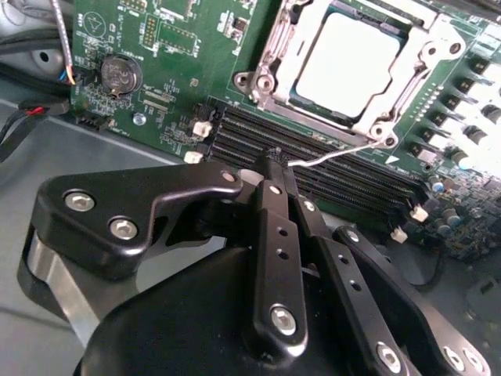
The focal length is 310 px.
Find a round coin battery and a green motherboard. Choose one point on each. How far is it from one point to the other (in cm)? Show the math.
Round coin battery: at (120, 74), depth ≈ 17.4 cm
Green motherboard: at (181, 46), depth ≈ 16.8 cm
Difference across the image ≈ 3.8 cm
Depth difference = 17.4 - 16.8 = 0.6 cm
Total distance = √(difference across the image² + depth difference²) = √(3.8² + 0.6²) = 3.8 cm
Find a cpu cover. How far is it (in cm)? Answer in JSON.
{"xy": [270, 58], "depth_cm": 16.1}
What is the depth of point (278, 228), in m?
0.09
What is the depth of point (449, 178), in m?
0.20
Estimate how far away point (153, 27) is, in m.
0.16
